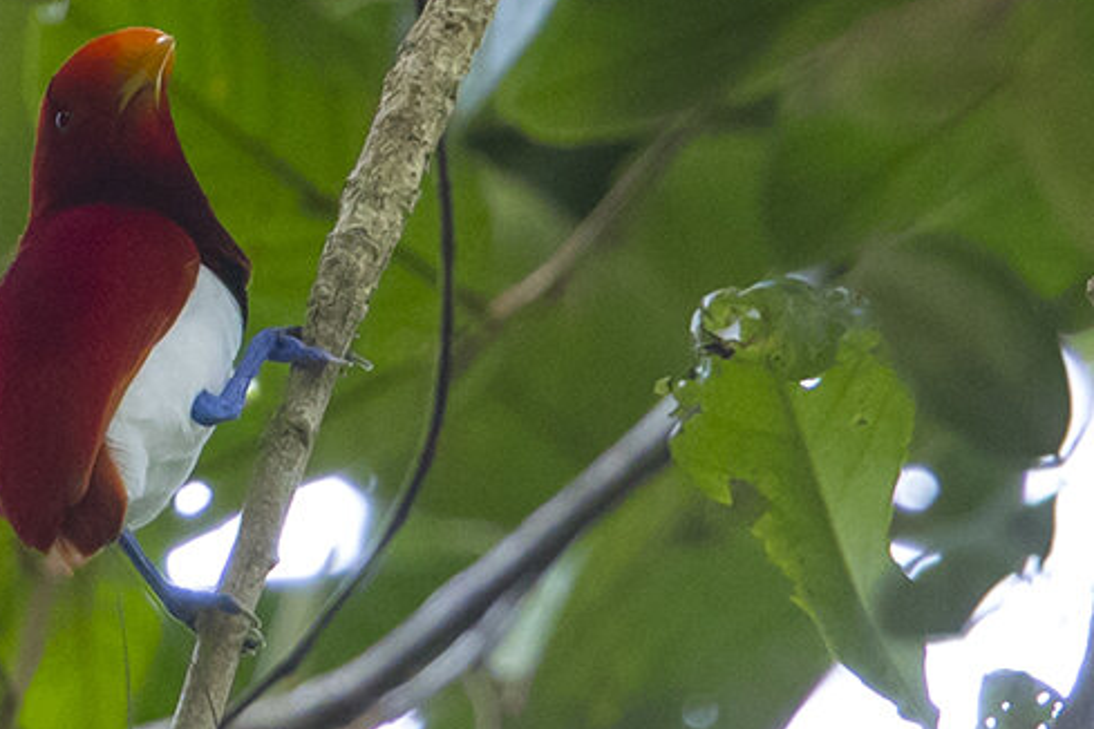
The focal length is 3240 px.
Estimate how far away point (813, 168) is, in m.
1.01
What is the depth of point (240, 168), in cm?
104.0
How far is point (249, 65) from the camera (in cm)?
105.7
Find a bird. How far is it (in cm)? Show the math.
Position in the image: (112, 323)
Edges: (88, 557), (130, 25)
Apparent size = sqrt((130 - 88)^2 + (557 - 25)^2) = 534 px
Physical size ≈ 13.8 cm
Distance = focal length * physical size / apparent size = 3240 * 13.8 / 534 = 83.7 cm
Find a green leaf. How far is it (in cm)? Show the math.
Position in the image: (806, 464)
Edges: (746, 291), (927, 725)
Apparent size = sqrt((927 - 746)^2 + (725 - 291)^2) = 470 px
Physical size ≈ 11.7 cm
Distance = focal length * physical size / apparent size = 3240 * 11.7 / 470 = 80.7 cm
